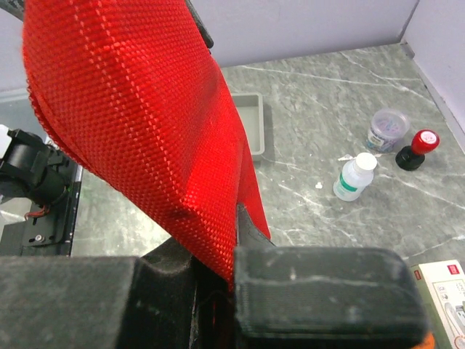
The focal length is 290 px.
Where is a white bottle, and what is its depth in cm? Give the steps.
Position in the image: (357, 174)
Edge pixels: (344, 166), (366, 185)
Apparent size = √((366 - 344)² + (185 - 166)²) = 29 px
Actual size ≈ 4.3 cm
Depth = focal length × actual size / apparent size = 290 × 4.3 / 29 = 43.0 cm
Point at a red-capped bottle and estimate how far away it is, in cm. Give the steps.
Position in the image: (410, 158)
Edge pixels: (401, 167), (434, 132)
Apparent size = √((434 - 401)² + (167 - 132)²) = 48 px
Actual size ≈ 7.8 cm
Depth = focal length × actual size / apparent size = 290 × 7.8 / 48 = 47.1 cm
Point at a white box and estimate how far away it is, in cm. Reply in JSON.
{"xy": [439, 279], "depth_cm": 38.2}
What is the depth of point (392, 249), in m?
0.439
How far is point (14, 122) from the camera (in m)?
0.621
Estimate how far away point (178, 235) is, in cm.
7.4
